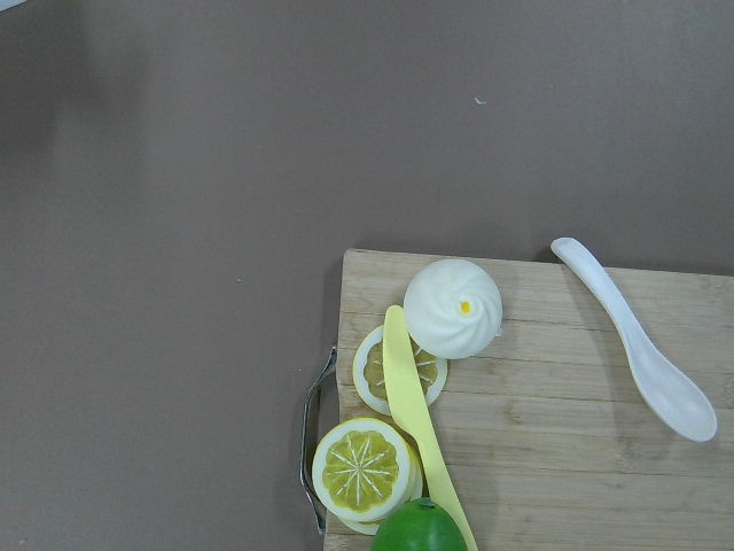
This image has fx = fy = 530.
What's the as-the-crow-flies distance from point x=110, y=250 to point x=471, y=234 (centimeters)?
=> 23.0
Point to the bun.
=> x=455, y=303
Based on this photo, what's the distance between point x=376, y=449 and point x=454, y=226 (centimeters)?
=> 14.8
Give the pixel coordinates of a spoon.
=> x=637, y=338
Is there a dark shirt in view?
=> No
